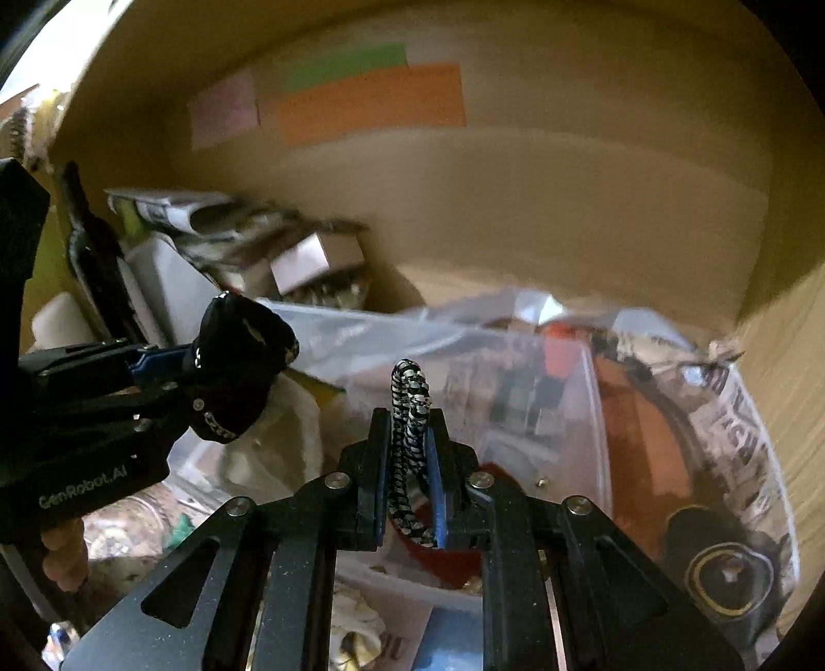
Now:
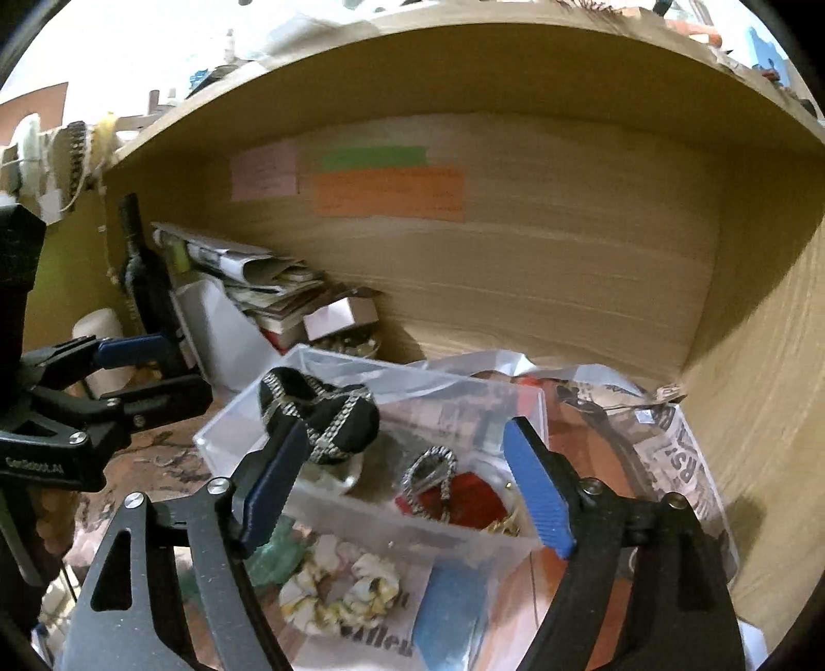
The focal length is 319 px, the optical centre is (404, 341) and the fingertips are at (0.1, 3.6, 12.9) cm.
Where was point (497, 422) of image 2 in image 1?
[521, 386]
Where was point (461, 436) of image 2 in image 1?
[474, 409]
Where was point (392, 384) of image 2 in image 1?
[382, 341]
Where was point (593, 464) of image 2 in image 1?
[645, 440]
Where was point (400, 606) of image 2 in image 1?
[389, 659]
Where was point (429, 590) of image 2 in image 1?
[427, 637]
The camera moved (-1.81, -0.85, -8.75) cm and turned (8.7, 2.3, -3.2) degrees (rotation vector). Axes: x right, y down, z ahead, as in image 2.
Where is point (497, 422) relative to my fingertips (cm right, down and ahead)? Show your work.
Match in image 1: (521, 386)
Lens distortion: too large to triangulate
Depth by eye ≈ 33.5 cm
Right of the camera ≈ 10.3 cm
Down from the camera ≈ 8.9 cm
Offset = (right, down, depth) - fingertips = (10.3, 8.9, 33.5) - (0.1, 3.6, 12.9) = (10.2, 5.3, 20.6) cm
Between the fingers? no
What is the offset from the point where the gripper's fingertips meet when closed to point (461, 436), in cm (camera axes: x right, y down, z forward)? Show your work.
Match in image 1: (474, 409)
Lens distortion: too large to triangulate
Depth by eye ≈ 32.0 cm
Right of the camera ≈ 5.9 cm
Down from the camera ≈ 9.9 cm
Offset = (right, down, depth) - fingertips = (5.9, 9.9, 32.0) - (0.1, 3.6, 12.9) = (5.8, 6.3, 19.1) cm
Between the fingers? no
